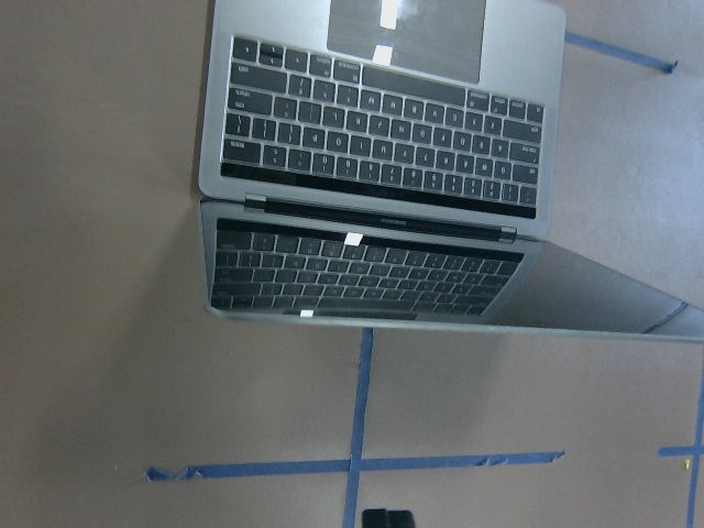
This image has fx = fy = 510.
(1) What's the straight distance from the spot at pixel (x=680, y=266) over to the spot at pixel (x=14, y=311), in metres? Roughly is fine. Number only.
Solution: 0.60
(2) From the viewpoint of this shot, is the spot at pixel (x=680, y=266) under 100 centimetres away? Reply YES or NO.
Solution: YES
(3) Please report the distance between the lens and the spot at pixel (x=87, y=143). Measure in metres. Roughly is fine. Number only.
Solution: 0.35
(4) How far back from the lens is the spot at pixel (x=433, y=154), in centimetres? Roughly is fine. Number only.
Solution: 42
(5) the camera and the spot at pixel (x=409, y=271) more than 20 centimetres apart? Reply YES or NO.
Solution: YES
